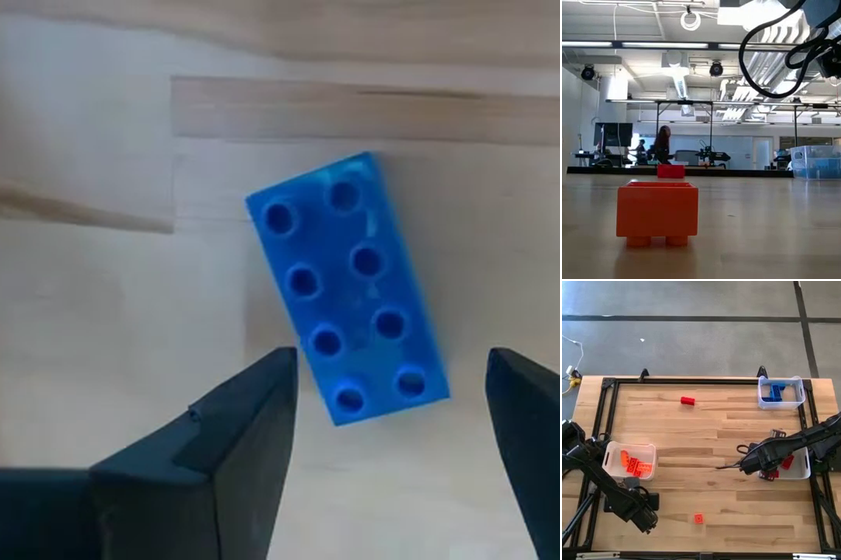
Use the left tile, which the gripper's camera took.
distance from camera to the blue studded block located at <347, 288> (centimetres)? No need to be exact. Maybe 12 centimetres.
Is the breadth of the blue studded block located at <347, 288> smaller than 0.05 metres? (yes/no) Yes
